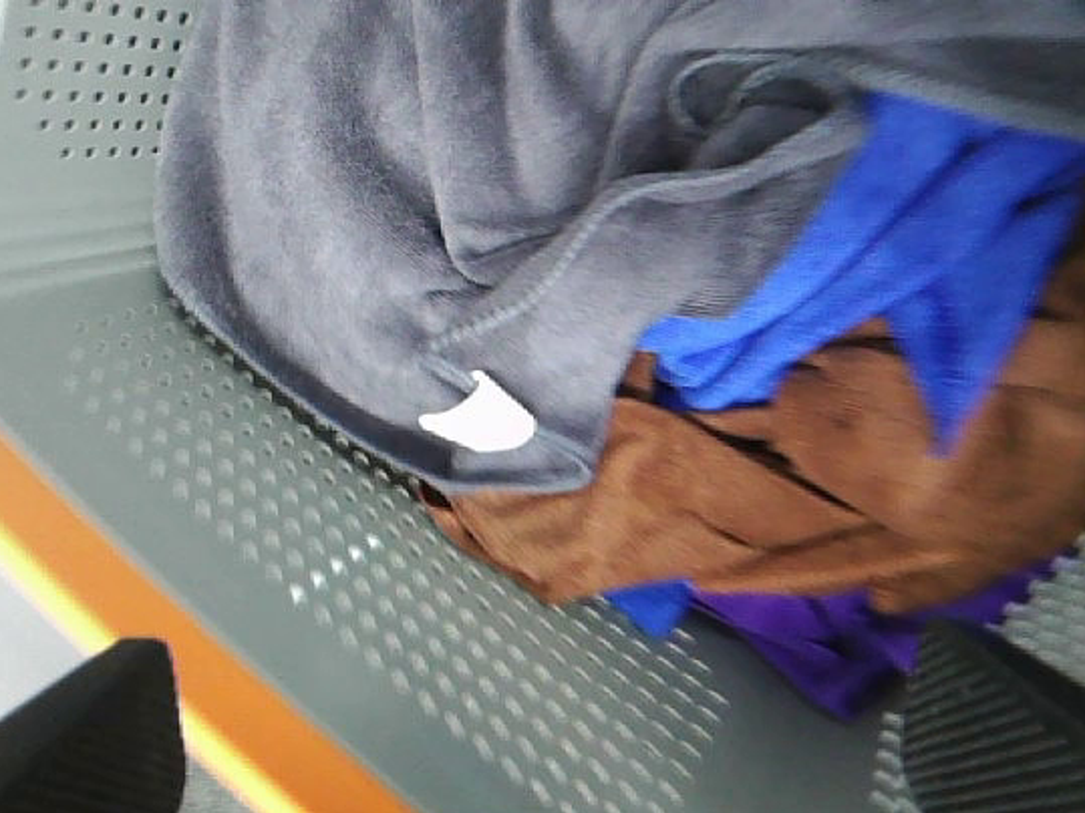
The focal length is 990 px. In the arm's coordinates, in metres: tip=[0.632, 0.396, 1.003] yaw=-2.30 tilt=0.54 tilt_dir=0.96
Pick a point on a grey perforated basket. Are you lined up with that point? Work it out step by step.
Grey perforated basket: at (401, 642)
Spot straight below the gripper: (903, 291)
Gap right in the image ≈ -0.110 m
Gap up in the image ≈ -0.104 m
Image right, in the arm's axes = (cos(yaw), sin(yaw)) = (cos(-2.30), sin(-2.30)) = (-0.666, -0.746)
Image up, in the arm's axes = (-sin(yaw), cos(yaw)) = (0.746, -0.666)
Move = gap right × image right + gap up × image up = -0.110 × (-0.666, -0.746) + (-0.104) × (0.746, -0.666) = (-0.004, 0.151) m
Target = tip + move = (0.632, 0.396) + (-0.004, 0.151) = (0.628, 0.547) m
Distance to move = √((-0.004)² + 0.151²) = 0.151 m
Lined up (within 0.02 m)? 0.151 ≥ 0.02, so no
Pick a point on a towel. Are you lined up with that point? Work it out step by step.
Towel: at (437, 200)
Spot straight below the gripper: (903, 291)
Gap right in the image ≈ -0.139 m
Gap up in the image ≈ 0.017 m
Image right, in the arm's axes = (cos(yaw), sin(yaw)) = (cos(-2.30), sin(-2.30)) = (-0.666, -0.746)
Image up, in the arm's axes = (-sin(yaw), cos(yaw)) = (0.746, -0.666)
Move = gap right × image right + gap up × image up = -0.139 × (-0.666, -0.746) + 0.017 × (0.746, -0.666) = (0.105, 0.092) m
Target = tip + move = (0.632, 0.396) + (0.105, 0.092) = (0.737, 0.488) m
Distance to move = √(0.105² + 0.092²) = 0.140 m
Lined up (within 0.02 m)? 0.140 ≥ 0.02, so no
